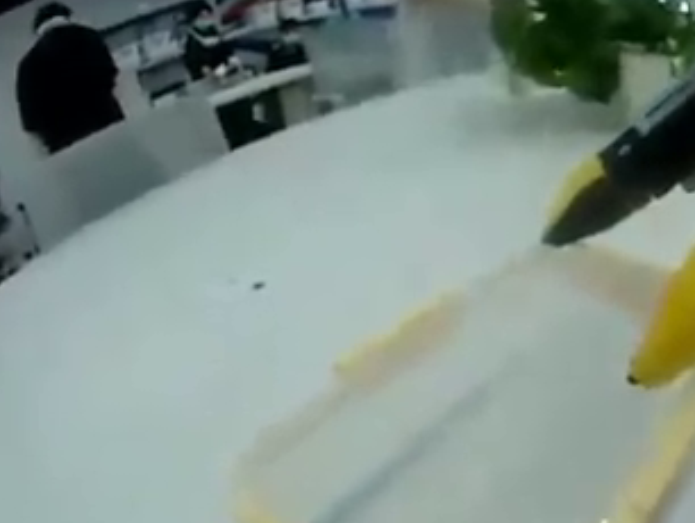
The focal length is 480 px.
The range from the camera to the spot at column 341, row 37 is 2.061m.
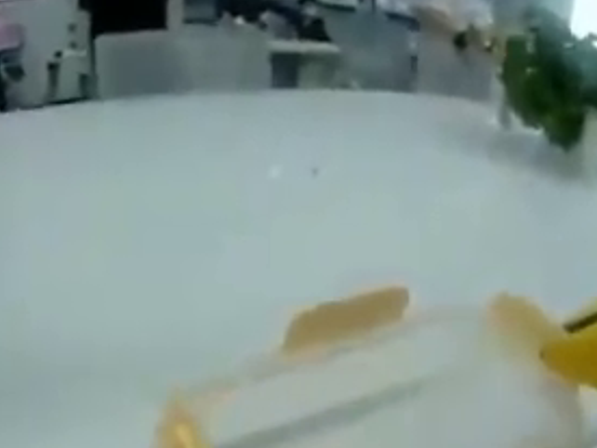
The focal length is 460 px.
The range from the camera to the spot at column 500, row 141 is 0.874m.
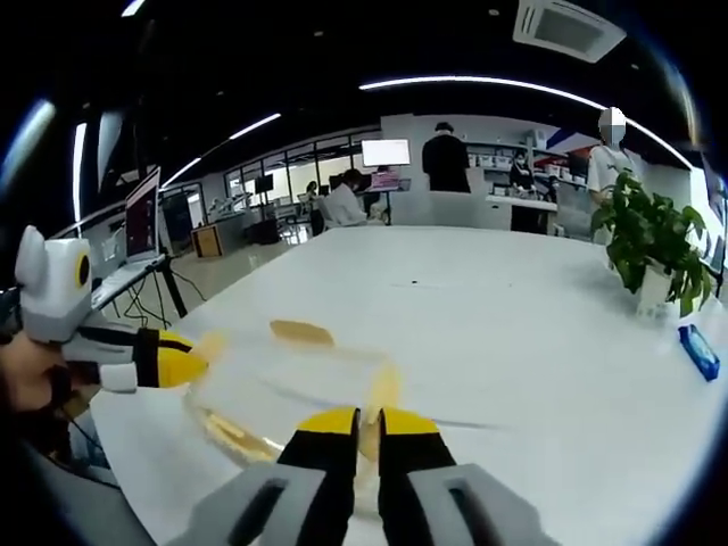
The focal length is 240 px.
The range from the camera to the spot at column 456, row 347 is 0.302m.
